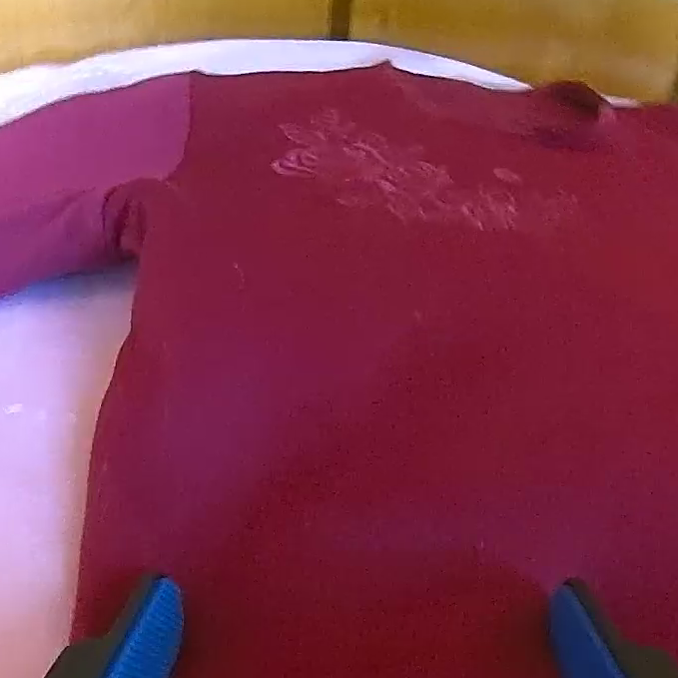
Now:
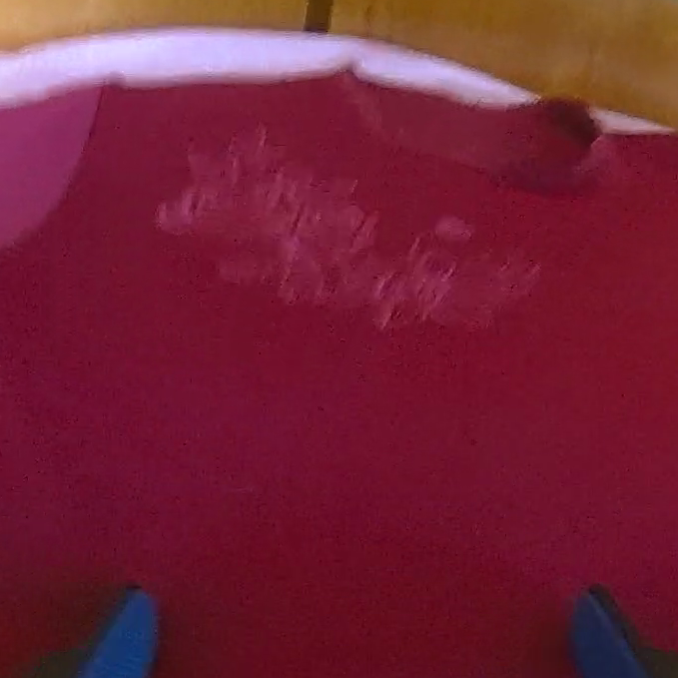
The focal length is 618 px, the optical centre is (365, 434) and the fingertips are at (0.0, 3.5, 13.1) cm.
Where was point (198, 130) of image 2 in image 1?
[281, 106]
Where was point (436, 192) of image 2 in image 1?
[485, 150]
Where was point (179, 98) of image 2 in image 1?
[257, 82]
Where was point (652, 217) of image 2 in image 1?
[651, 165]
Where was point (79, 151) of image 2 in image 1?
[186, 119]
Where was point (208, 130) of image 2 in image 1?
[289, 106]
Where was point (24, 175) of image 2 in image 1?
[144, 138]
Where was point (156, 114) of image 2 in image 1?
[242, 93]
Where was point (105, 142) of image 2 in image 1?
[206, 113]
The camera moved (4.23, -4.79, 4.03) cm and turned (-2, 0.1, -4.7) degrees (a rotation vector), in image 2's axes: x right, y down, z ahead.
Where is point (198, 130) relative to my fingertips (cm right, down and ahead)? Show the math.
Match in image 1: (281, 106)
Lens distortion: too large to triangulate
Depth by eye ≈ 22.9 cm
Right of the camera ≈ -7.0 cm
Down from the camera ≈ -12.7 cm
Offset = (right, down, depth) - fingertips = (-7.0, -12.7, 22.9) - (0.0, 3.5, 13.1) = (-7.0, -16.2, 9.8) cm
Would the fingertips close on that exact spot? no
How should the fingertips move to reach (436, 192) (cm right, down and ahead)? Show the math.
Match in image 1: (485, 150)
Lens distortion: too large to triangulate
Depth by eye ≈ 23.4 cm
Right of the camera ≈ 2.9 cm
Down from the camera ≈ -9.8 cm
Offset = (right, down, depth) - fingertips = (2.9, -9.8, 23.4) - (0.0, 3.5, 13.1) = (2.9, -13.3, 10.3) cm
Would the fingertips close on that exact spot? no
